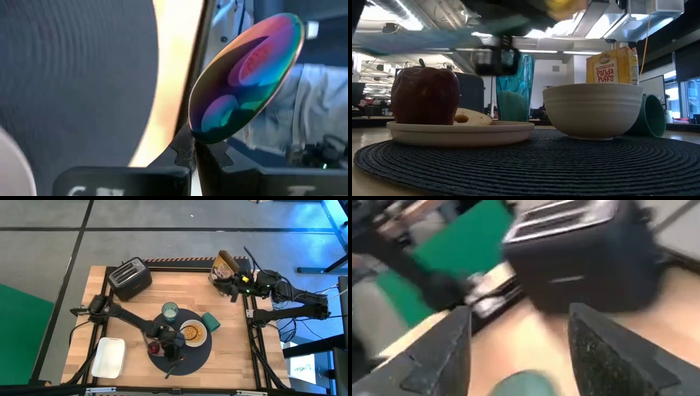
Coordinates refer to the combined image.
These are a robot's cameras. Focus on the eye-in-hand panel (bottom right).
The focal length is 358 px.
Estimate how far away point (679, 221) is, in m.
2.008
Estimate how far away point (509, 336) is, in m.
0.723
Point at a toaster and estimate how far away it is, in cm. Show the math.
Position in the image: (579, 258)
Edge pixels: (517, 278), (654, 239)
Apparent size = sqrt((654 - 517)^2 + (278 - 239)^2) = 142 px
Physical size ≈ 23.4 cm
Depth = focal length * physical size / apparent size = 358 * 23.4 / 142 = 59.0 cm
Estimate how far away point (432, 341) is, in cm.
7.8
